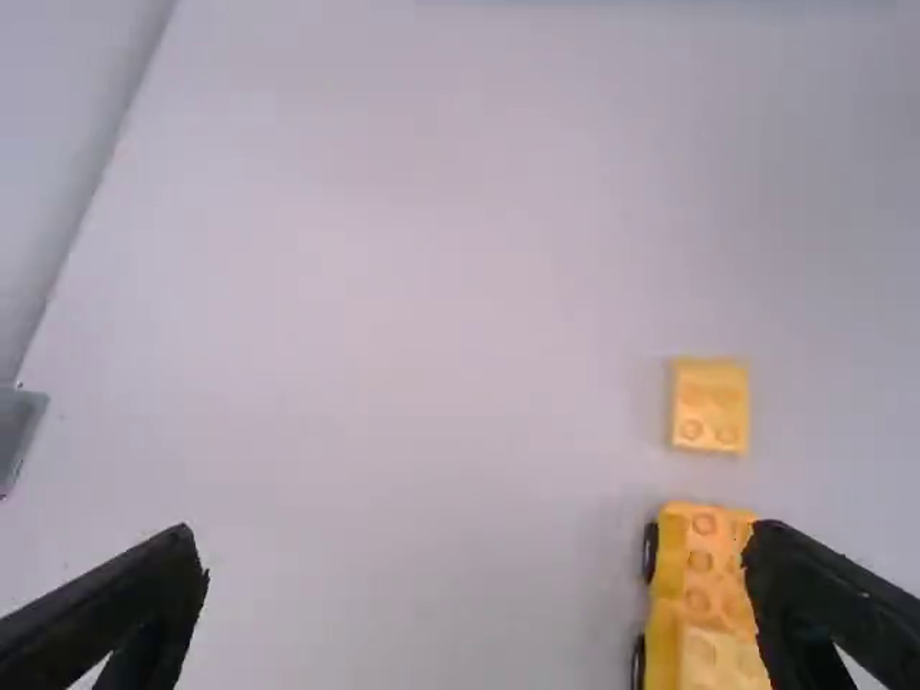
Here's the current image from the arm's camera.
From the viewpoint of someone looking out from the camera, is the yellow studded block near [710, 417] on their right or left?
right

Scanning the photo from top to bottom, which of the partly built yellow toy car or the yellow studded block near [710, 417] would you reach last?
the partly built yellow toy car

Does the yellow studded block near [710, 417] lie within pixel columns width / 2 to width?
yes

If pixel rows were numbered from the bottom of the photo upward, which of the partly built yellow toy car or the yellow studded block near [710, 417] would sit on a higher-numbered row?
the yellow studded block

